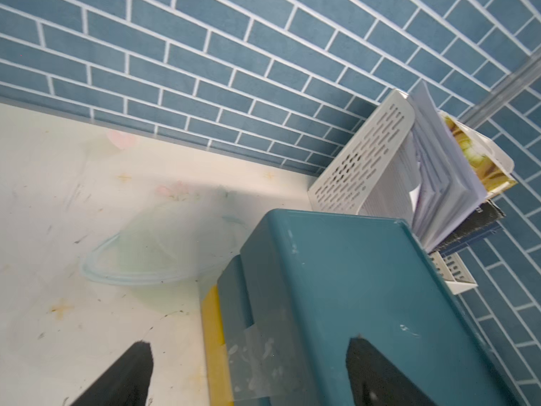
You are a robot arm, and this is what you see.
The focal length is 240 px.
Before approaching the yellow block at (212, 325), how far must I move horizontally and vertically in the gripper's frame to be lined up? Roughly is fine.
The in-plane displacement from the gripper axis to the yellow block at (212, 325) amounts to 5 cm to the left and 17 cm down.
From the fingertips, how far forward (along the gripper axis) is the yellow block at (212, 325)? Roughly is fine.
14 cm.
